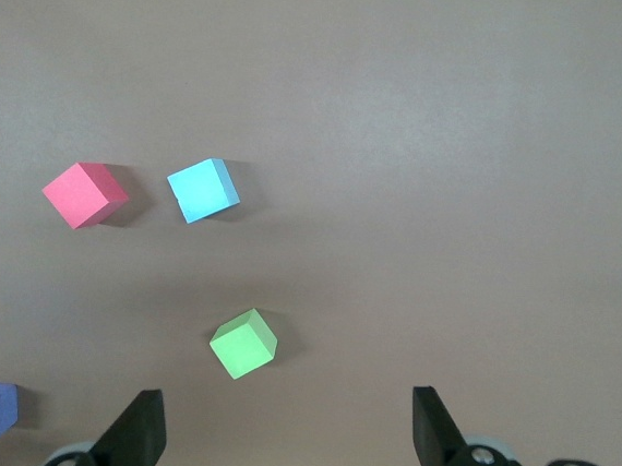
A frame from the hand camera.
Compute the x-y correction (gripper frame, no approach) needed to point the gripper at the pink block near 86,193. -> The alignment correction needed for the pink block near 86,193 in the tool frame is 264 millimeters to the left and 75 millimeters up.
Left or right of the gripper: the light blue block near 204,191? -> I'm going with left.
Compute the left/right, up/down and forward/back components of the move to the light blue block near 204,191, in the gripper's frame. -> Move 121 millimeters to the left, 77 millimeters up and 351 millimeters forward.
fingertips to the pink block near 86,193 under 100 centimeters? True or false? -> true
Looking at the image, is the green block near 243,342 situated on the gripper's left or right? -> Left for the green block near 243,342.
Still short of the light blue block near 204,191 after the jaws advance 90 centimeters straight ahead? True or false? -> false
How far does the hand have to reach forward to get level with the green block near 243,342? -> Still 359 millimeters.
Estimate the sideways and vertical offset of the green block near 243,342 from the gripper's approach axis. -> The alignment correction needed for the green block near 243,342 in the gripper frame is 79 millimeters to the left and 111 millimeters down.
